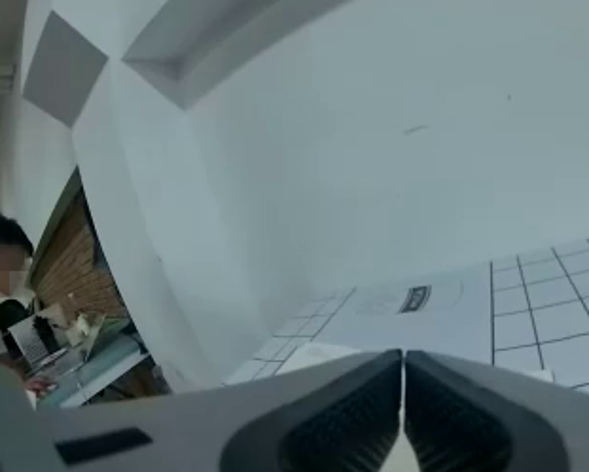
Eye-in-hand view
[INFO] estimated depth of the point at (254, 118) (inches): 25
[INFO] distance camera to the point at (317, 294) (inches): 27
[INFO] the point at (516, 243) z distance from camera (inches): 16
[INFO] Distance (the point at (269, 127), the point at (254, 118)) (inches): 2
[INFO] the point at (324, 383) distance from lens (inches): 3
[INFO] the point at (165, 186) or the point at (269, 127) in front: point at (269, 127)
